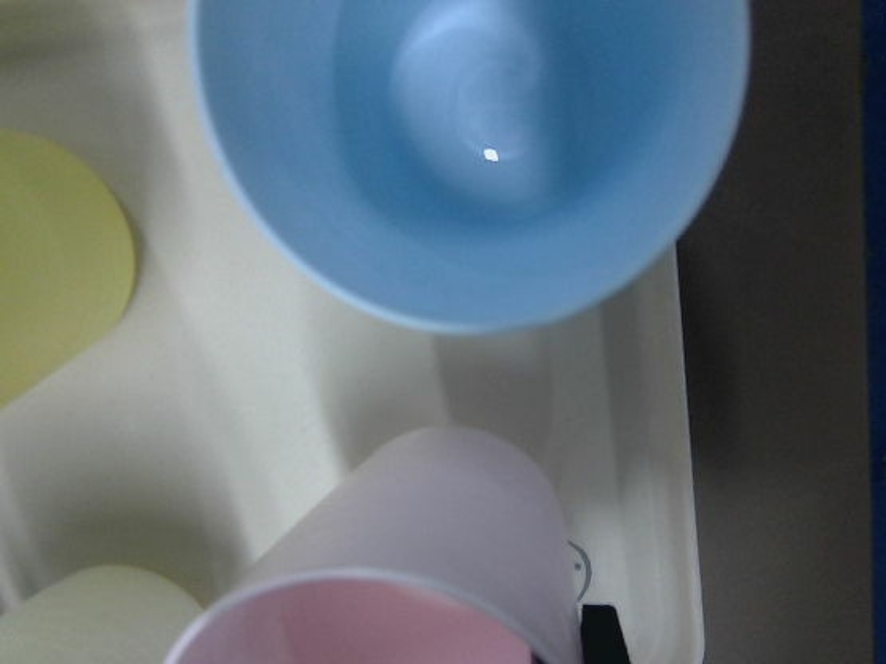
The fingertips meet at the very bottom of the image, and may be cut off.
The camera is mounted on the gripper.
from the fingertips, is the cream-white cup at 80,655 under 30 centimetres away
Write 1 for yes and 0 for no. 1
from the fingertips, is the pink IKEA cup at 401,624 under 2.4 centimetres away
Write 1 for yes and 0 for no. 0
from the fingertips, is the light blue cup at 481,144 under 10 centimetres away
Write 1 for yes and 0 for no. 0
